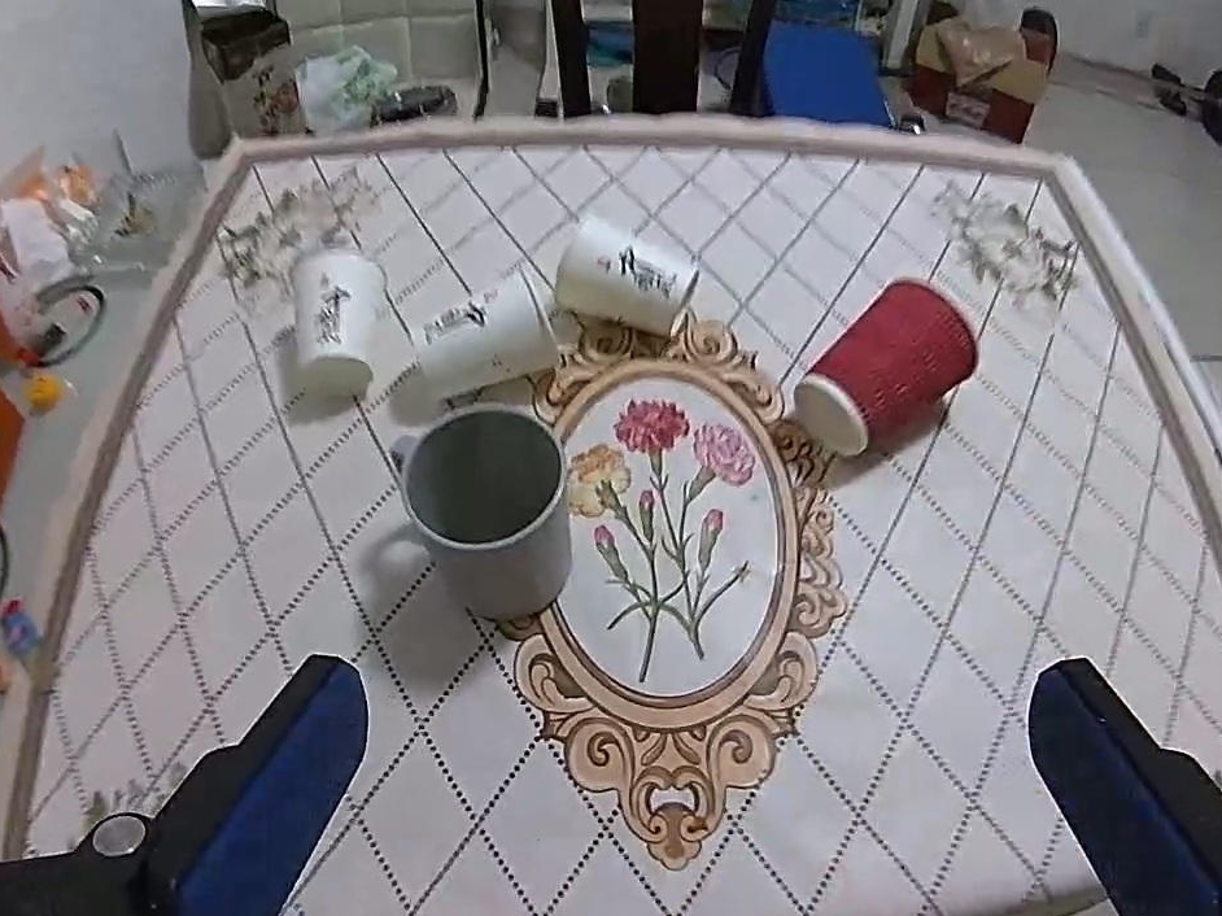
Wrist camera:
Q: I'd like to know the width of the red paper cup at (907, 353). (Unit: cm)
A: roughly 7.5cm
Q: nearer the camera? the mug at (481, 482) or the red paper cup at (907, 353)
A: the mug
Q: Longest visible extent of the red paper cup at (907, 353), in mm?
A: roughly 130mm
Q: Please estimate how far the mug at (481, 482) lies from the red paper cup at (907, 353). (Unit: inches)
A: roughly 10.9in
